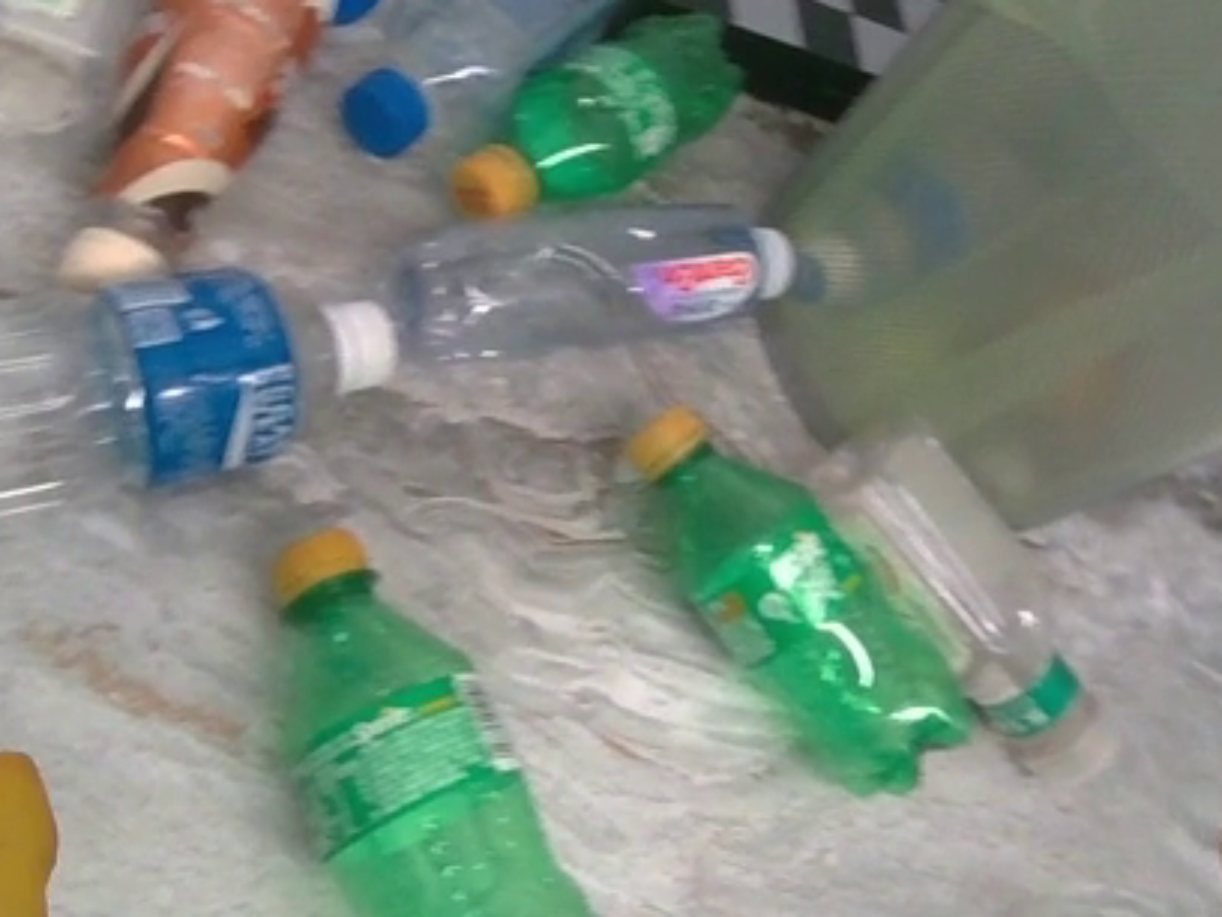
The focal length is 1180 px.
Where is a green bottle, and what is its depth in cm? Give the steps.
Pixel: (438, 807)
Endpoints: (318, 841), (514, 758)
Size in pixels = √((514 − 318)² + (841 − 758)²) = 213 px
Actual size ≈ 5.8 cm
Depth = focal length × actual size ÷ size in pixels = 1180 × 5.8 ÷ 213 = 32.1 cm
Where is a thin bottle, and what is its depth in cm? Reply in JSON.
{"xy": [977, 618], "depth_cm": 45.4}
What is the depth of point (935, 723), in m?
0.421
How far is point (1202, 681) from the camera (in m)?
0.581
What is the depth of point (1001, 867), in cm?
47.1
